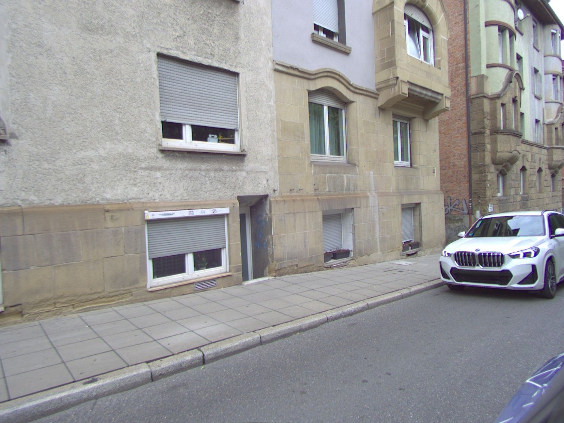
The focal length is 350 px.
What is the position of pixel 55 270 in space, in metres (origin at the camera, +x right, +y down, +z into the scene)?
(-3.33, 0.83, 4.91)

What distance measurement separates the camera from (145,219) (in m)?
5.98

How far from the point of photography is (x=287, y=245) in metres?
8.27

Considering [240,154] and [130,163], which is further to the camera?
[240,154]

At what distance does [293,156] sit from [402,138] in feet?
21.3

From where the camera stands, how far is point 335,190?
9.65m

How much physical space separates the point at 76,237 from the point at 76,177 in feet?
2.94

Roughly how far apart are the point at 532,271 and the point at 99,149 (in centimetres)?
768

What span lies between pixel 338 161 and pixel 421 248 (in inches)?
203

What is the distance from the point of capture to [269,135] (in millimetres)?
8007

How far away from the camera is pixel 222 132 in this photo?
873 cm

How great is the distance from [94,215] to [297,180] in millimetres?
4758

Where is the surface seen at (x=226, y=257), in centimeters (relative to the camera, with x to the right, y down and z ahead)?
(-114, 92, 719)

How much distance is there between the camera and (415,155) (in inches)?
524

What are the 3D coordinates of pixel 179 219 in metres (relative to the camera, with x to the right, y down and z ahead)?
(-1.91, 0.14, 6.42)

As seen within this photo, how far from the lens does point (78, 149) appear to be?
5.24 m

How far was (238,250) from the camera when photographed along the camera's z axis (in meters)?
7.26

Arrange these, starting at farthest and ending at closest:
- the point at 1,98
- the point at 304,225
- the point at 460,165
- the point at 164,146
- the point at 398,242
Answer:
the point at 460,165 > the point at 398,242 > the point at 304,225 > the point at 164,146 > the point at 1,98

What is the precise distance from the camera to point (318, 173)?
916 cm

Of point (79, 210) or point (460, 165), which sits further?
point (460, 165)

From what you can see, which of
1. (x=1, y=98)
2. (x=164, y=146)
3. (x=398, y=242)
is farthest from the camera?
(x=398, y=242)

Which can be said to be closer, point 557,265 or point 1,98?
point 1,98

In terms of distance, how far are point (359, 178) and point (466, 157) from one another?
1070cm
